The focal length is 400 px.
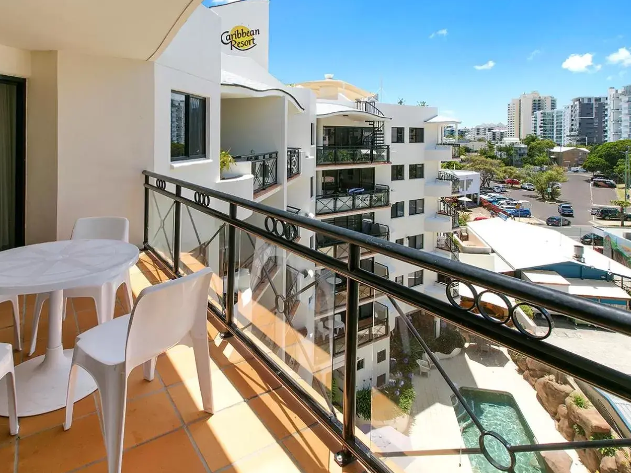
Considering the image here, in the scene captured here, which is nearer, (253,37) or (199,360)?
(199,360)

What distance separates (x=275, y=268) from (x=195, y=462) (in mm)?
1118

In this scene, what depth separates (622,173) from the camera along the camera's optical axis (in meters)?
52.2

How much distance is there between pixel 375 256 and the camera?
159cm

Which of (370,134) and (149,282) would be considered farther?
(370,134)

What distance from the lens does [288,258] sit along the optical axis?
213cm

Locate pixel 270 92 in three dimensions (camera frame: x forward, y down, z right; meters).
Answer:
(9.98, -3.59, -1.13)

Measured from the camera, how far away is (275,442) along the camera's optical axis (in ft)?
5.46

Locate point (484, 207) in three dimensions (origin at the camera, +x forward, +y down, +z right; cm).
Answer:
(4453, -310, 1817)

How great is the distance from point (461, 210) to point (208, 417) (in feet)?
130

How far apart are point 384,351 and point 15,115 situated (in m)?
4.65

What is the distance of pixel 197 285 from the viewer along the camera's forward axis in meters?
1.68

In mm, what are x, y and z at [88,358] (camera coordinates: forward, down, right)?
(1470, 464, -861)

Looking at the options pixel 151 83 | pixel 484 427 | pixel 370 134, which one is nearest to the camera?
pixel 484 427

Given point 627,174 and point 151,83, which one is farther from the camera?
point 627,174

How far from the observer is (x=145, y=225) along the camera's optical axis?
482 cm

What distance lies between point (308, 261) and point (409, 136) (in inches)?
821

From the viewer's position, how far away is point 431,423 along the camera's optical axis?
1.30 metres

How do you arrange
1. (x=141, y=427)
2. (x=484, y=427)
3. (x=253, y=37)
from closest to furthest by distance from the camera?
(x=484, y=427) < (x=141, y=427) < (x=253, y=37)

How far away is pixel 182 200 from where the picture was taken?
343 cm

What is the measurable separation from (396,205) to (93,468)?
2083 centimetres

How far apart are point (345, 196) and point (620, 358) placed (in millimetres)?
16969

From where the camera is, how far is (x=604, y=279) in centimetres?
1902
